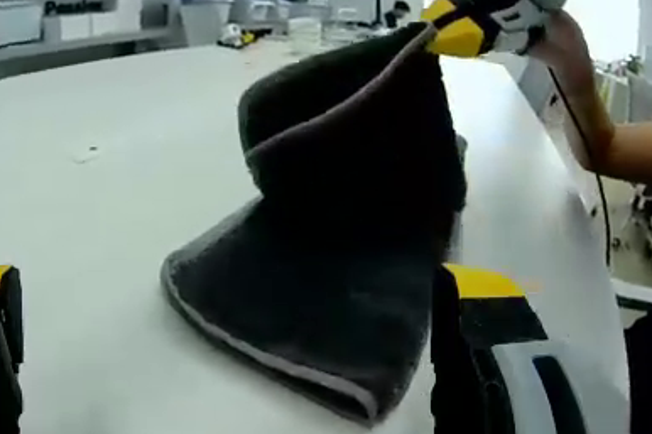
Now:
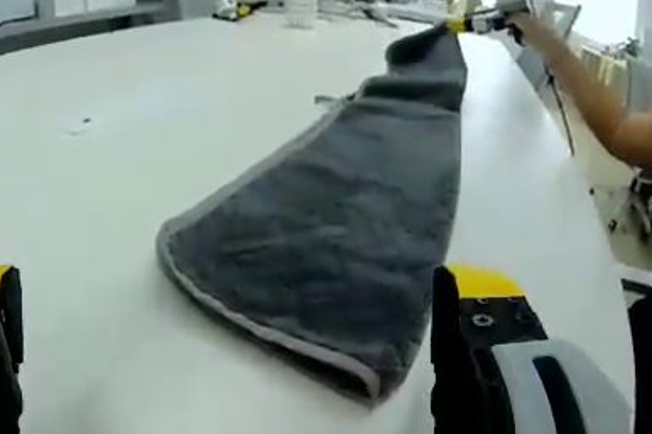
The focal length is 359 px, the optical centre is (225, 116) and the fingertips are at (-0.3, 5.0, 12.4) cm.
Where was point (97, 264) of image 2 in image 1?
[102, 290]
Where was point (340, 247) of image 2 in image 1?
[340, 276]
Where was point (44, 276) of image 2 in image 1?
[49, 297]
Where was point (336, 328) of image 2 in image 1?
[336, 354]
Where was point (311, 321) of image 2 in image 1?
[312, 348]
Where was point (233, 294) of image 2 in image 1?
[236, 323]
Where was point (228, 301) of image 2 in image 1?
[231, 329]
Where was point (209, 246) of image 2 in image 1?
[212, 276]
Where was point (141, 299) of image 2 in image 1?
[145, 326]
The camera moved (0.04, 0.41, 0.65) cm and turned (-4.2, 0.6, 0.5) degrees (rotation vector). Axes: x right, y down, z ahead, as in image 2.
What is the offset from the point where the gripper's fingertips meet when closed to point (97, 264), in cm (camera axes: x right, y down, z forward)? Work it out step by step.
Same point in image 1: (102, 290)
Lens distortion: too large to triangulate
Depth ≈ 20.3 cm
Right of the camera ≈ -8.1 cm
Down from the camera ≈ 9.4 cm
Offset = (right, down, depth) - fingertips = (-8.1, 9.4, 20.3) - (-0.3, 5.0, 12.4) = (-7.8, 4.4, 7.9) cm
If I closed now, would that point be between the fingertips? no
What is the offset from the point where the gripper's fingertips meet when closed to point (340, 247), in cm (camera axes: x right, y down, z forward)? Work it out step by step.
Same point in image 1: (340, 276)
Lens distortion: too large to triangulate
Depth ≈ 21.5 cm
Right of the camera ≈ 7.5 cm
Down from the camera ≈ 8.6 cm
Offset = (right, down, depth) - fingertips = (7.5, 8.6, 21.5) - (-0.3, 5.0, 12.4) = (7.8, 3.6, 9.1) cm
If I closed now, would that point be between the fingertips? no
